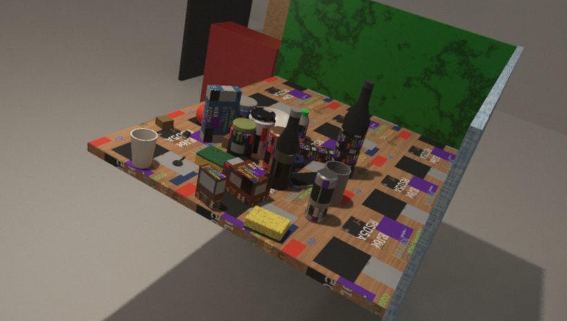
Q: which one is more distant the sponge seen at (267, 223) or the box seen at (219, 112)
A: The box
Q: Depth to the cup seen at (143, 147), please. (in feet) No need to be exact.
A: ~4 feet
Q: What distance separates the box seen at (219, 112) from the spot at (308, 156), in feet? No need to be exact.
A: ~1 foot
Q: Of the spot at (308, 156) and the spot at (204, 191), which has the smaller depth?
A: The spot at (204, 191)
